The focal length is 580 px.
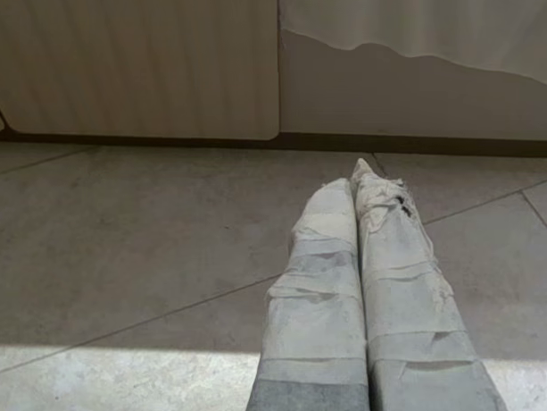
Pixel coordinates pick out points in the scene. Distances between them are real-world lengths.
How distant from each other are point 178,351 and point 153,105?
36.2 centimetres

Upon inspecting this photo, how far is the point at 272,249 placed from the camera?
851 millimetres

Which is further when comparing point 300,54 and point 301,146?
point 301,146

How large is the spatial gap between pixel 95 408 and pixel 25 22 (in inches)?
19.51

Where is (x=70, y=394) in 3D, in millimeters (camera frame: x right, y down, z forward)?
(-254, 237, 729)

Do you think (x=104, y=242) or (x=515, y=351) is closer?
(x=515, y=351)

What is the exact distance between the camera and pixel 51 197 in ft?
3.011

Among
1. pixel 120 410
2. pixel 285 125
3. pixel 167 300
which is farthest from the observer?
pixel 285 125

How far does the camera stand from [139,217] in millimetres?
892

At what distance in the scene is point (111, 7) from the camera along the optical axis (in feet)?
2.390

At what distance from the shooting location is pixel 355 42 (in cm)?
75.6

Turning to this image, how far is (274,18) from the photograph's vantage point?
0.728 m

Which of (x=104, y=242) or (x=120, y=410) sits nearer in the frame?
(x=120, y=410)

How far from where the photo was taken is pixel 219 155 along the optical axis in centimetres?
96.3

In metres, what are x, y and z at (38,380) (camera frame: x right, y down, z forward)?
(-0.298, 0.222, 0.742)

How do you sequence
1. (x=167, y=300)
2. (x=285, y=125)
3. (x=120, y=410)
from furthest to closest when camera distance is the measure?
(x=285, y=125)
(x=167, y=300)
(x=120, y=410)

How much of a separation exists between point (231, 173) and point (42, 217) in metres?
0.296

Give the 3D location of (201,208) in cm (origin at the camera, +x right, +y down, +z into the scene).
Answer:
(-11.0, 0.5, 89.8)

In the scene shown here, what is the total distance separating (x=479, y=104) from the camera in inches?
33.12

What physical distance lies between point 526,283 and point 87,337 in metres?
0.616

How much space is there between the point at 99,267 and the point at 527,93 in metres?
0.667

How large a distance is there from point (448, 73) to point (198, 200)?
0.417 meters

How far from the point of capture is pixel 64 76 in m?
0.833
